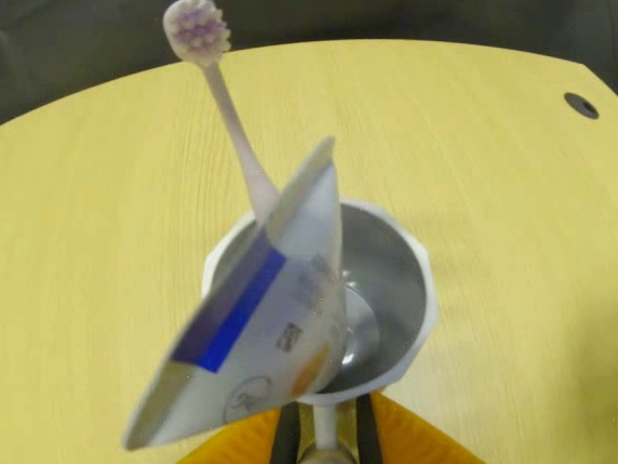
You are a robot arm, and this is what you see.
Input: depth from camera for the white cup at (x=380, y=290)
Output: 15.4 cm.
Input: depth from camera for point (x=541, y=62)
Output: 41.0 cm.
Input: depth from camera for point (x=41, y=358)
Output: 20.1 cm.
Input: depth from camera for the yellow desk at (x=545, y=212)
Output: 25.8 cm.
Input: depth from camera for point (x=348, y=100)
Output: 33.5 cm.
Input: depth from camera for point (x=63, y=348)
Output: 20.8 cm.
